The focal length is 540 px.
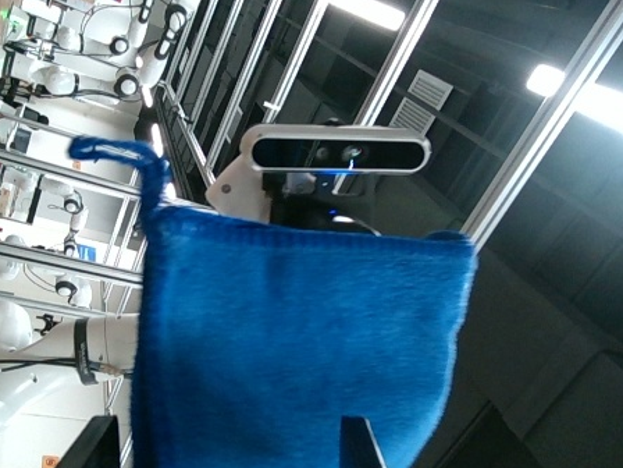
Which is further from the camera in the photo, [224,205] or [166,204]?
[224,205]

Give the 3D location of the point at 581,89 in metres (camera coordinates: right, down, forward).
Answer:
(0.469, -0.250, 0.992)

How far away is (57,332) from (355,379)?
878 mm

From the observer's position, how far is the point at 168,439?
137mm

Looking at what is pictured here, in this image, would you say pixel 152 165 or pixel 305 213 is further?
pixel 305 213

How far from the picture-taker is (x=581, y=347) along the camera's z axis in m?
2.324

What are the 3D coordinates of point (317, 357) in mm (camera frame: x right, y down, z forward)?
(2, 41, 180)

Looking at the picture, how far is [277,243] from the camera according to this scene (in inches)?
6.81

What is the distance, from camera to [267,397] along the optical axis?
16.3cm

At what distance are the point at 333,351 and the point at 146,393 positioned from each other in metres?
0.067

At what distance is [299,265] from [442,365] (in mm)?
74

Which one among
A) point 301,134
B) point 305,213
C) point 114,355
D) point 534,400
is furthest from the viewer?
point 534,400

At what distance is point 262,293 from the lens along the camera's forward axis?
16.9 centimetres

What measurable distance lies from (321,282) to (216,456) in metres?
0.065

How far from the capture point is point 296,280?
0.578 ft

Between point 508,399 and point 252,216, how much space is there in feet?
8.252

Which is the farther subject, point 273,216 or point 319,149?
point 273,216

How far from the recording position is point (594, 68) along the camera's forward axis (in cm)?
97.8

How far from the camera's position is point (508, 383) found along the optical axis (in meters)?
2.587

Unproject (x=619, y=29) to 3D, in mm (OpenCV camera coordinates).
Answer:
(510, -338, 956)

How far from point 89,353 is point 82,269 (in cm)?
78.3

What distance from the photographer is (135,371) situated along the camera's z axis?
0.144 meters

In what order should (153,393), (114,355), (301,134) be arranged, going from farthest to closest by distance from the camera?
(114,355), (301,134), (153,393)
